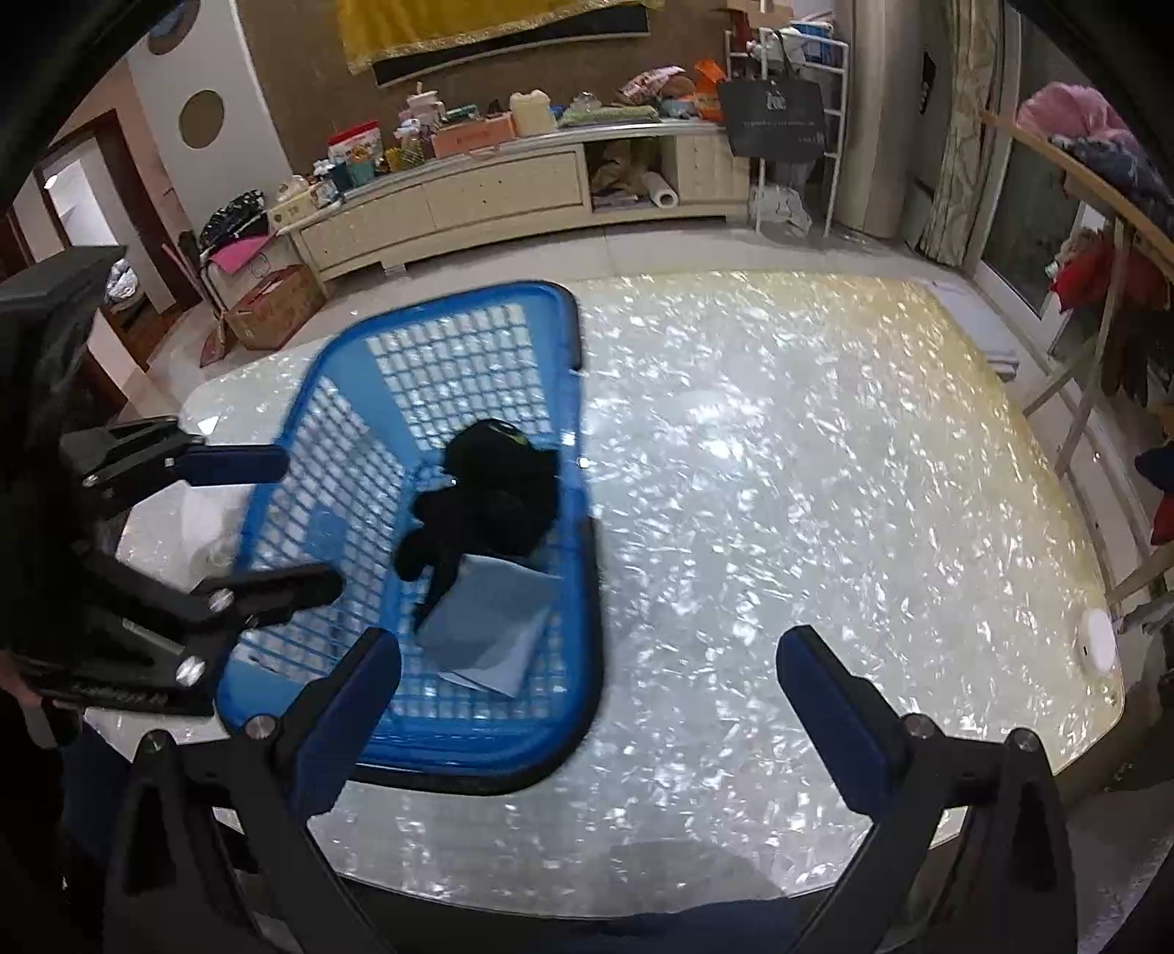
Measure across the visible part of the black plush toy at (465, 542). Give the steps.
Physical size ≈ 12.6 cm
Edges: (417, 622), (528, 439)
Size in pixels = √((528 − 417)² + (622 − 439)²) = 214 px
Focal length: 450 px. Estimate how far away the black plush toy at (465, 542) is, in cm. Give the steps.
Distance = focal length × physical size / size in pixels = 450 × 12.6 / 214 = 26.5 cm
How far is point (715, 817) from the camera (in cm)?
19.0
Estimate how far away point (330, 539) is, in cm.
22.8
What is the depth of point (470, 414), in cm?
31.4
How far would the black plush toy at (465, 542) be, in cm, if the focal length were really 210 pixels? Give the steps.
Distance = focal length × physical size / size in pixels = 210 × 12.6 / 214 = 12.4 cm
